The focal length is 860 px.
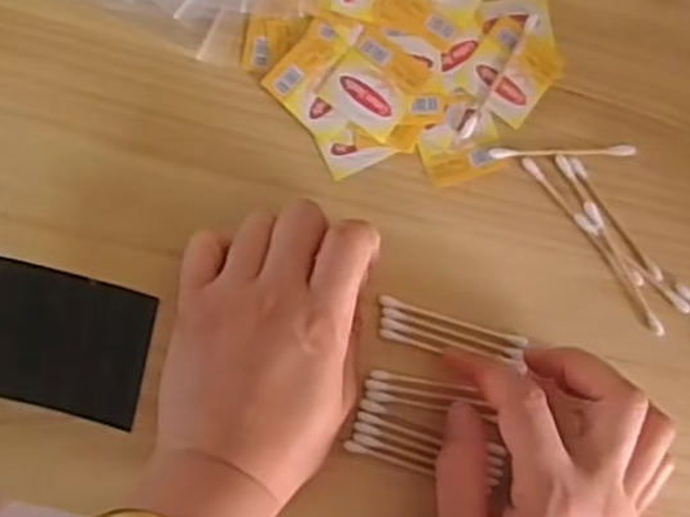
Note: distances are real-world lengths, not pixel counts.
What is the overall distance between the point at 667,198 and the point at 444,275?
11.5cm

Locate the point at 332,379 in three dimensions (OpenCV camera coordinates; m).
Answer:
(-0.006, 0.051, 0.365)

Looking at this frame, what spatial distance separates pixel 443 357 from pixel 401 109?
12.0cm

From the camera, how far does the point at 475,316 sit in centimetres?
41.3

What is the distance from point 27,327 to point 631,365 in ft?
0.936

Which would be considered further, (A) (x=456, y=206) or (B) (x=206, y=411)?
(A) (x=456, y=206)

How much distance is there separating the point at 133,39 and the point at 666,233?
0.273 meters

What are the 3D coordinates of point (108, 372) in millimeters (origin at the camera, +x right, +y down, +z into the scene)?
(-111, 54, 399)

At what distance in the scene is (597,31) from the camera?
43.0cm

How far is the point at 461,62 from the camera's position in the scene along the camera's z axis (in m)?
0.420

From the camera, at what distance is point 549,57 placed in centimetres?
42.6

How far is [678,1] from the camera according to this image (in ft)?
1.439

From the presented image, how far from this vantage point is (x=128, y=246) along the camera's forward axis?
0.405 metres

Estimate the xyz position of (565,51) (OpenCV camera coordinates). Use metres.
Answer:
(0.108, -0.102, 0.428)

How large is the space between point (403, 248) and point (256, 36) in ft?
0.408

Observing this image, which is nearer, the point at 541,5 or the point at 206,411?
the point at 206,411

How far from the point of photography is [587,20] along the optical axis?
430 millimetres

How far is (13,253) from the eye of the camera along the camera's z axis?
15.64 inches

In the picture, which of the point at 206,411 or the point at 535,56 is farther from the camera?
the point at 535,56

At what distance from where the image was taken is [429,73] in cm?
41.7

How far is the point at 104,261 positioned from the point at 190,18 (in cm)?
12.4
